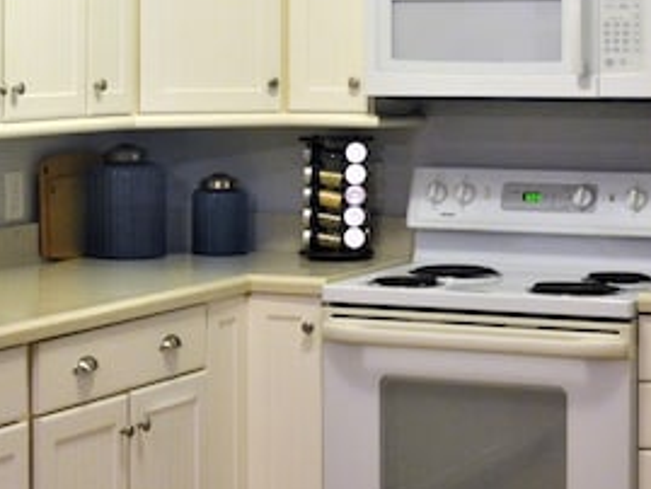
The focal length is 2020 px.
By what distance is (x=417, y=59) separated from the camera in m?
4.62

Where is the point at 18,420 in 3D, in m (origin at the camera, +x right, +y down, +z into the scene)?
(-0.57, 0.32, 3.73)

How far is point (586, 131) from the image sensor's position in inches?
190

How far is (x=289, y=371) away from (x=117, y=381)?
588mm

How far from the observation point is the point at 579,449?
13.9 feet

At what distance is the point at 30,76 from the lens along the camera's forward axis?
4.24 meters

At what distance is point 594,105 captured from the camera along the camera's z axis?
481cm

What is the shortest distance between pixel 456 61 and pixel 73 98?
0.87 m

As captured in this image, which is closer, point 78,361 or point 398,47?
point 78,361

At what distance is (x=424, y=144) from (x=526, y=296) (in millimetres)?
845

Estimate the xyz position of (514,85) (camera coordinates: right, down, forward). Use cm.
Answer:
(43, -36, 455)

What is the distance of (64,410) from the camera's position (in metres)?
3.86

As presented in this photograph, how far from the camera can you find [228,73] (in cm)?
472

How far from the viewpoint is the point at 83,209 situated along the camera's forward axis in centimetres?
498

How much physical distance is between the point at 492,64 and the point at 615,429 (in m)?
0.90

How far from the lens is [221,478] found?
448cm

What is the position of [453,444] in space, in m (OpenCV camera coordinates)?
(0.27, 0.43, 4.35)

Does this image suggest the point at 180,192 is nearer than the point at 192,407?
No

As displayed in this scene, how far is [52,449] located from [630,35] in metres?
1.57

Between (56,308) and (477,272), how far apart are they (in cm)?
111
